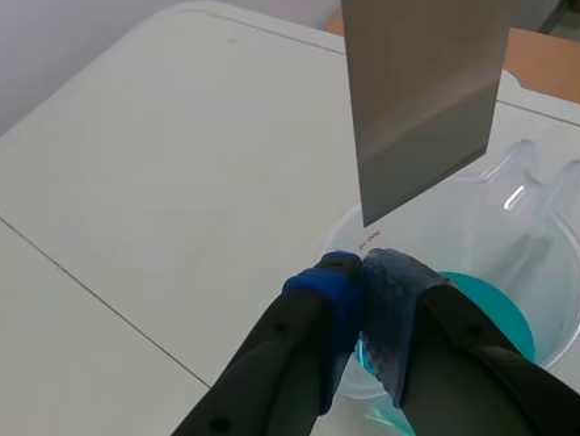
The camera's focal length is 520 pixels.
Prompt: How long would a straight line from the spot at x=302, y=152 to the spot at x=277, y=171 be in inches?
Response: 0.9

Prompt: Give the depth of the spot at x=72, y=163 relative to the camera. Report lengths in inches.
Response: 16.5

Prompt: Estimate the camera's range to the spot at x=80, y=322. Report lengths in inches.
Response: 12.7

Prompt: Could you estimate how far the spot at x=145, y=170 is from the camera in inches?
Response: 15.5

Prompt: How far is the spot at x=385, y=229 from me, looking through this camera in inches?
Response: 9.2

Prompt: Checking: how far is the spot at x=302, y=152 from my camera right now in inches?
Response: 14.3

